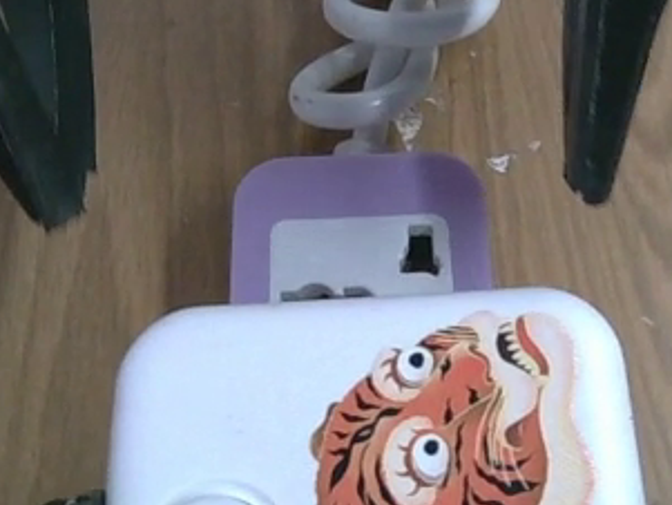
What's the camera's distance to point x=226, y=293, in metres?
0.197
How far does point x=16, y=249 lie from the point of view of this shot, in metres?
0.205
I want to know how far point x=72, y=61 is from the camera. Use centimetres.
15.7
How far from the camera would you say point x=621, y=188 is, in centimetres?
20.1
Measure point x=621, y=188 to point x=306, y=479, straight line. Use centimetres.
13.7
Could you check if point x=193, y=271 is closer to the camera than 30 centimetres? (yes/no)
yes
